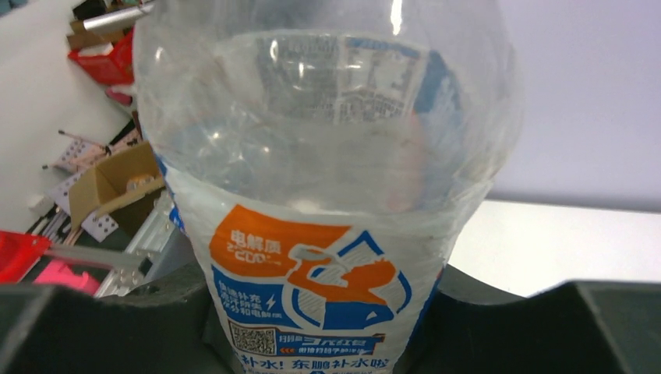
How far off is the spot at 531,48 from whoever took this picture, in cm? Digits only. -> 47.5
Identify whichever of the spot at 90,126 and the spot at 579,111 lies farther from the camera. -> spot at 90,126
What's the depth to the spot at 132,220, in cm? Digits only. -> 114.3
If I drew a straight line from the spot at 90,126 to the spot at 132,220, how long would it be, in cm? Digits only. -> 143.5
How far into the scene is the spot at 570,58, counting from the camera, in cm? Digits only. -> 47.3
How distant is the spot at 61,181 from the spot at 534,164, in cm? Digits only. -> 232.9
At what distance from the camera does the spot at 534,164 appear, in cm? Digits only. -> 61.7
